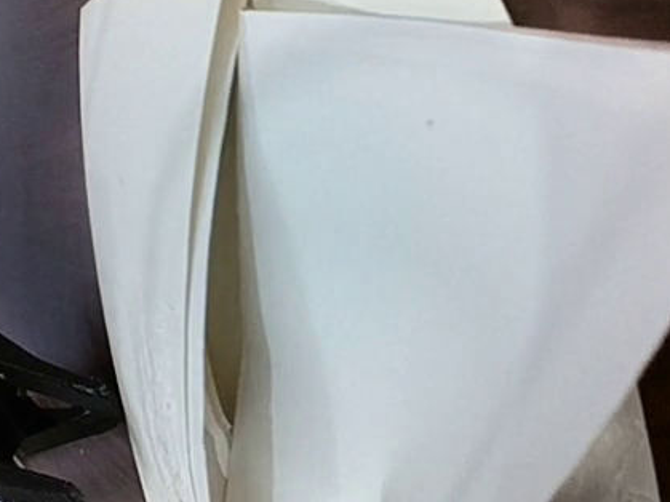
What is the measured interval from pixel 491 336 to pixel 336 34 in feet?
0.173

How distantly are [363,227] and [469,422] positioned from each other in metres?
0.034

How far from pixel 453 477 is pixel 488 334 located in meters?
0.025

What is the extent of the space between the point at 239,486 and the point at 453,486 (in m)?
0.070

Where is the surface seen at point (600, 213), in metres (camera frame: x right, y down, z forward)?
(0.032, -0.005, 0.060)

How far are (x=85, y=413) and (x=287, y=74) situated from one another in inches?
5.91

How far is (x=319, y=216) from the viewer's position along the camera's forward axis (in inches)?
3.62

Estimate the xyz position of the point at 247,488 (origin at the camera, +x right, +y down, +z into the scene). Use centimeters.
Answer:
(-2.3, 6.0, 12.7)

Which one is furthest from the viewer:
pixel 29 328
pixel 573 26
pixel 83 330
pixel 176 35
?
pixel 29 328

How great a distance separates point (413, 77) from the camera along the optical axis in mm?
75

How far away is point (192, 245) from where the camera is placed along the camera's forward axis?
11.9 cm

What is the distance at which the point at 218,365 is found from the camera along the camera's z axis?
0.124m

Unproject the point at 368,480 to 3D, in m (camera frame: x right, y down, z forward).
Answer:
(0.006, 0.043, 0.095)

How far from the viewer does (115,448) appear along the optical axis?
198 millimetres

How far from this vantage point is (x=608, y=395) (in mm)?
63

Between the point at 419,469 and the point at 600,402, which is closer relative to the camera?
the point at 600,402

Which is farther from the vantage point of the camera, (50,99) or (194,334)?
(50,99)

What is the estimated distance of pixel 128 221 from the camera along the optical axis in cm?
14.3

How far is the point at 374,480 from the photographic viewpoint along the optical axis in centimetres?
9.4

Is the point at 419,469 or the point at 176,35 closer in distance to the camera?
the point at 419,469

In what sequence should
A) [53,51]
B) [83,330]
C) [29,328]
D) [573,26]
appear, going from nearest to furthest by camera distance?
[573,26], [53,51], [83,330], [29,328]

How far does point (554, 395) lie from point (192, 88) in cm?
9.2

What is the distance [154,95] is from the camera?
12.3cm
